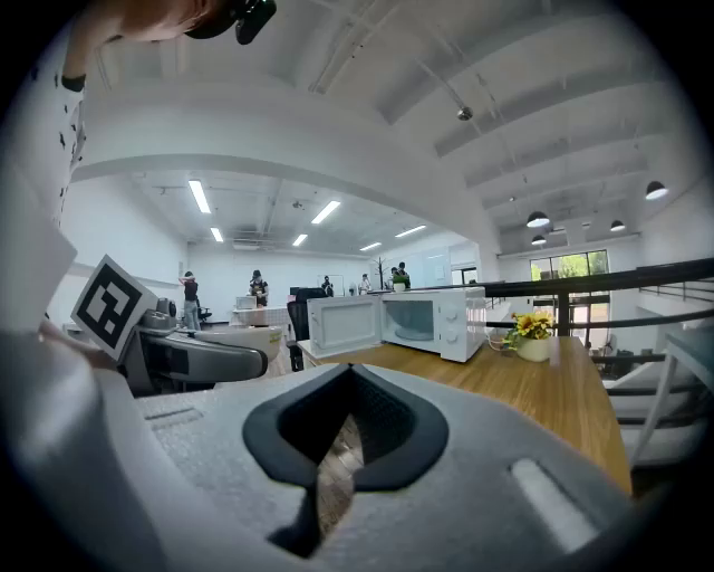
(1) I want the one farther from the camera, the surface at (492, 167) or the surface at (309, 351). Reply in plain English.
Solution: Of the surface at (492, 167) and the surface at (309, 351), the more distant from the viewpoint is the surface at (492, 167).
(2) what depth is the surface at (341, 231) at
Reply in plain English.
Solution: From where the picture was taken, the surface at (341, 231) is about 5.62 metres away.
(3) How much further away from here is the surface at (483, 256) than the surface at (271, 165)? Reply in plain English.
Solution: Subtracting the depth of the surface at (271, 165) from that of the surface at (483, 256) gives 2.65 metres.
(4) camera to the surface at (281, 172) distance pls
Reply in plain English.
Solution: The estimated depth of the surface at (281, 172) from the camera is 1.35 metres.
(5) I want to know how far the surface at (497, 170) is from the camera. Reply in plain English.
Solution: Looking through the camera, the surface at (497, 170) is about 2.65 metres away.
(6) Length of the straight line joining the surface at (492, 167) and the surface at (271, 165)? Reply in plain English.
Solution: From the surface at (492, 167) to the surface at (271, 165) it is 4.33 metres.
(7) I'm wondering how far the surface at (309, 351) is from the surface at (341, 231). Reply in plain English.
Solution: The vector from the surface at (341, 231) to the surface at (309, 351) has a length of 5.33 metres.
